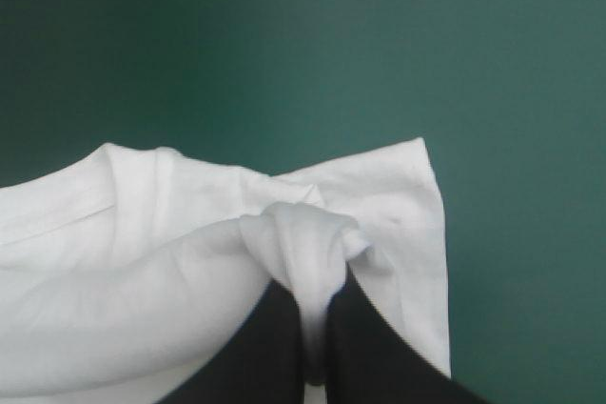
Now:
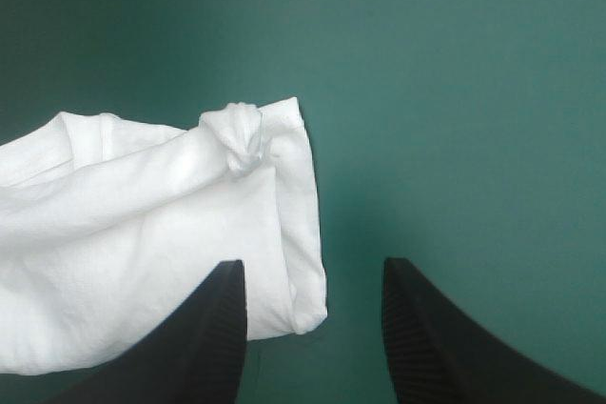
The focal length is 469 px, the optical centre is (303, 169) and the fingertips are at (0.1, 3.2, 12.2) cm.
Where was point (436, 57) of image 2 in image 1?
out of view
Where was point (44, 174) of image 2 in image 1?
[76, 224]
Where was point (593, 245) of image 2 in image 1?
out of view
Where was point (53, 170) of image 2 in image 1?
[89, 218]
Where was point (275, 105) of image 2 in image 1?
[394, 149]
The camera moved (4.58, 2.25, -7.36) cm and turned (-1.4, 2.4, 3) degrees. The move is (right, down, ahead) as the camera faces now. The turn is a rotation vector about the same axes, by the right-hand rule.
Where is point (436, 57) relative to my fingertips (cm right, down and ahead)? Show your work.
Same point in image 1: out of view, so can't triangulate
Depth ≈ 27.0 cm
Right of the camera = (x - centre x) * depth / focal length = (436 - 303) * 27.0 / 469 = 7.7 cm
Down from the camera = (y - centre y) * depth / focal length = (57 - 169) * 27.0 / 469 = -6.4 cm
From the fingertips = (right, down, depth) - fingertips = (7.7, -6.4, 27.0) - (0.1, 3.2, 12.2) = (7.6, -9.6, 14.8) cm
If I closed now, would that point be between the fingertips? no
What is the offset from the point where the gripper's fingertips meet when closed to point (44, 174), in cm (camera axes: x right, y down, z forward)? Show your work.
Same point in image 1: (76, 224)
Lens distortion: small
Corrected for the turn = (76, 224) rotated by (1.4, -2.4, -3) degrees = (55, 226)
Parallax in y = 226 - 174 = 52 px
Pixels from centre = 226 - 169 = 57 px
Depth = (focal length * move down - pixels from centre * move ahead) / parallax = (469 * 2.25 - 57 * (-7.36)) / 52 = (1055.25 - (-419.52)) / 52 = 1474.77 / 52 = 28.4 cm
Right of the camera = (x - centre x) * depth / focal length = (44 - 303) * 28.4 / 469 = -15.7 cm
Down from the camera = (y - centre y) * depth / focal length = (174 - 169) * 28.4 / 469 = 0.3 cm
From the fingertips = (right, down, depth) - fingertips = (-15.7, 0.3, 28.4) - (0.1, 3.2, 12.2) = (-15.8, -2.9, 16.2) cm
If I closed now, would that point be between the fingertips? no
